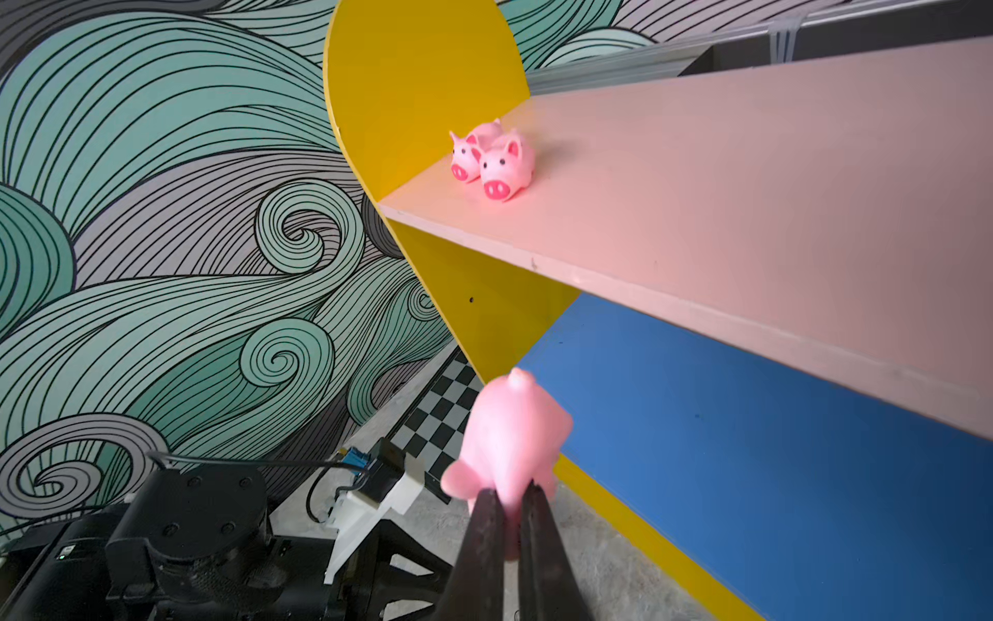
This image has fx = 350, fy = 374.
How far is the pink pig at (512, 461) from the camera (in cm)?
10.0
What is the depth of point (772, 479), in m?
0.286
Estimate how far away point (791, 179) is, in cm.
12.9
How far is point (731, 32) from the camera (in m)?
0.335
